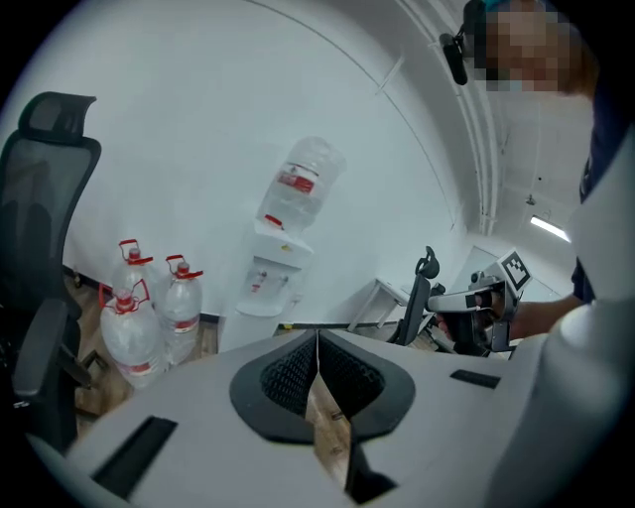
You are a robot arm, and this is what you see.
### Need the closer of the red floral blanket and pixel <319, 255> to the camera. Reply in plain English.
I can't find the red floral blanket in this picture.

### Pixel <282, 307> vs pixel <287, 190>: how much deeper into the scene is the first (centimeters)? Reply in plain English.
Something like 18.2 centimeters.

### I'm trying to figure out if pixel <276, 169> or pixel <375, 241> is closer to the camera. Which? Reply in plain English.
That's pixel <276, 169>.

